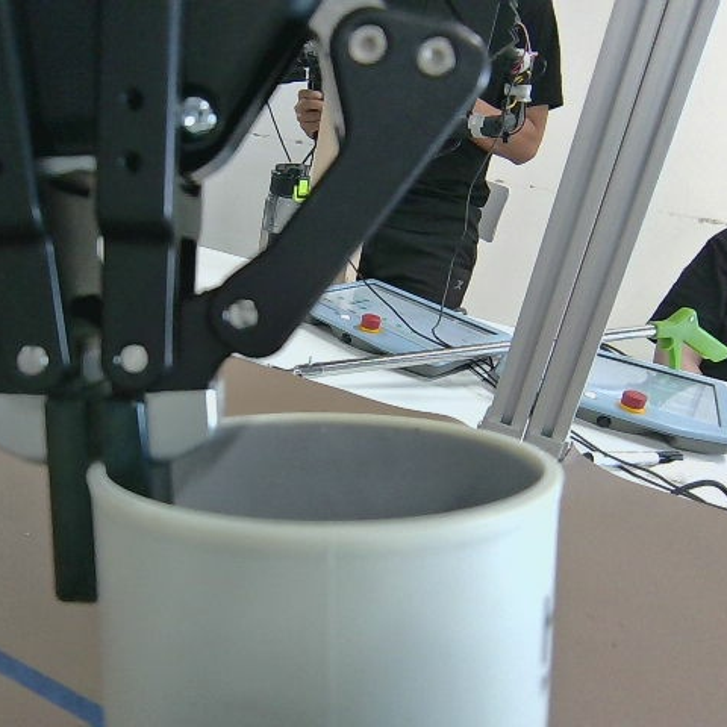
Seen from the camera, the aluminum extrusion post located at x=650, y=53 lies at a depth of 17.9 inches.
